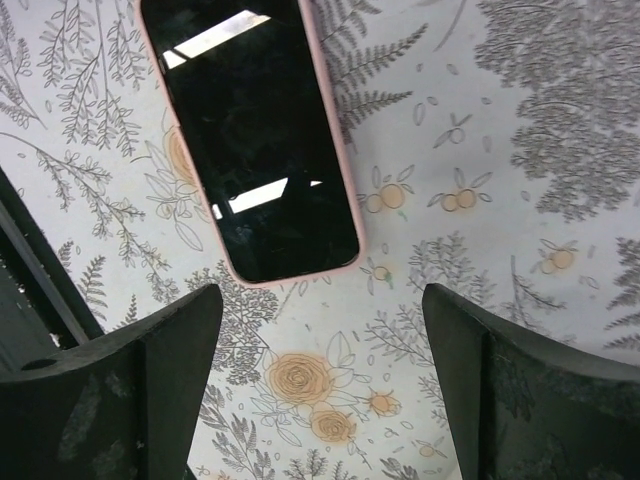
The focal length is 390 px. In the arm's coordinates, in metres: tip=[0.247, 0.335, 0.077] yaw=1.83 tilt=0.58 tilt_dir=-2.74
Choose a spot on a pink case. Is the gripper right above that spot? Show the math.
Pink case: at (354, 210)
Spot straight below the gripper: (329, 252)
Offset right in the picture ~ 0.012 m
Offset up in the picture ~ 0.022 m
Picture right, in the arm's axes = (cos(yaw), sin(yaw)) = (cos(1.83), sin(1.83)) = (-0.256, 0.967)
Picture up, in the arm's axes = (-sin(yaw), cos(yaw)) = (-0.967, -0.256)
Move = offset right * picture right + offset up * picture up = 0.012 * (-0.256, 0.967) + 0.022 * (-0.967, -0.256) = (-0.024, 0.006) m
Target = tip + move = (0.247, 0.335) + (-0.024, 0.006) = (0.223, 0.341) m
Length of the move = sqrt((-0.024)**2 + 0.006**2) = 0.025 m
Lined up (within 0.02 m)? 0.025 >= 0.02, so no
